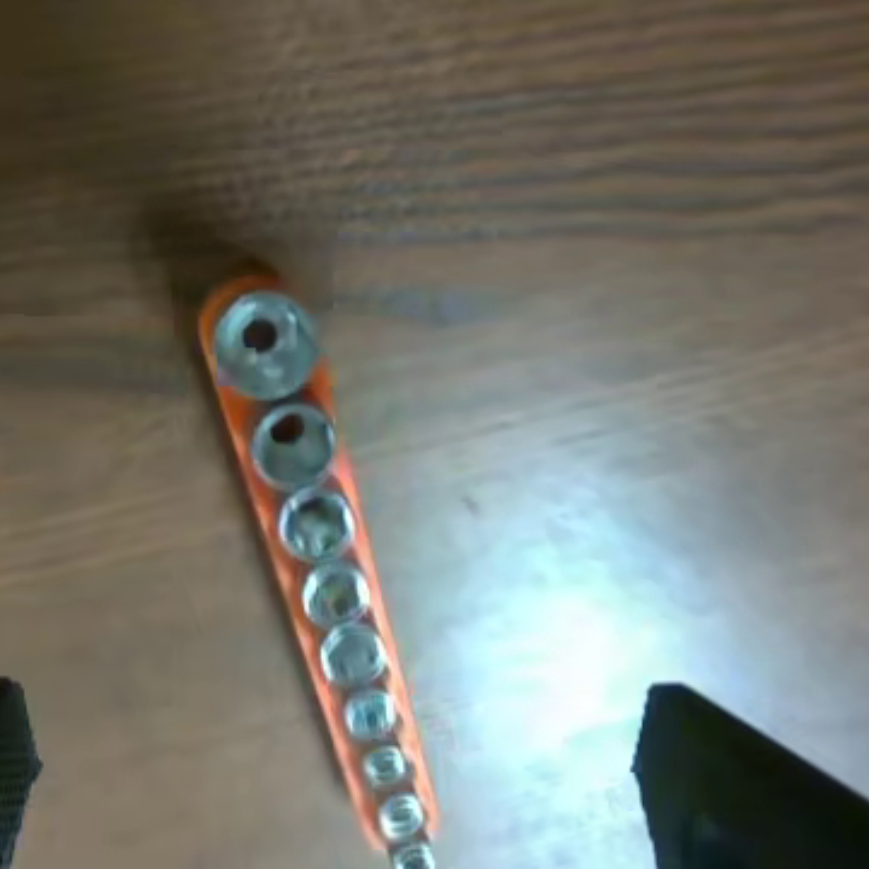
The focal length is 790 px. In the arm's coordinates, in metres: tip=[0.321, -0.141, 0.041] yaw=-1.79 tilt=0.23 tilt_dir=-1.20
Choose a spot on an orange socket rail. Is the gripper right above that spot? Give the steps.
Orange socket rail: at (360, 539)
Spot straight below the gripper: (281, 572)
Gap right in the image ~ 0.016 m
Gap up in the image ~ 0.002 m
Image right, in the arm's axes = (cos(yaw), sin(yaw)) = (cos(-1.79), sin(-1.79)) = (-0.217, -0.976)
Image up, in the arm's axes = (-sin(yaw), cos(yaw)) = (0.976, -0.217)
Move = gap right * image right + gap up * image up = 0.016 * (-0.217, -0.976) + 0.002 * (0.976, -0.217) = (-0.002, -0.016) m
Target = tip + move = (0.321, -0.141) + (-0.002, -0.016) = (0.319, -0.157) m
Distance to move = sqrt((-0.002)**2 + (-0.016)**2) = 0.016 m
Lined up (within 0.02 m)? 0.016 < 0.02, so yes
